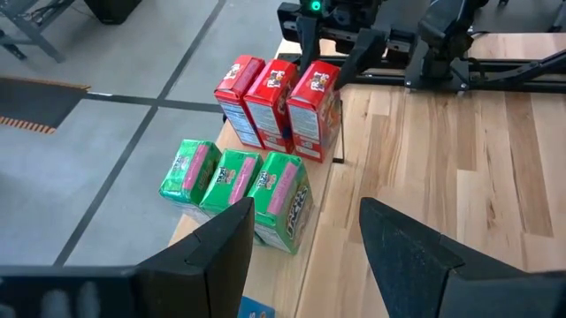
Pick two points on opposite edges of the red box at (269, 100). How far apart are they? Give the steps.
Real span ≈ 12.8 cm
Edge pixels: (267, 148), (272, 60)
Span in pixels = √((272 - 267)² + (148 - 60)²) = 88 px
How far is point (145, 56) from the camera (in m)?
2.496
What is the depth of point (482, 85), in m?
0.597
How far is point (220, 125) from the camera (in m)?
1.871
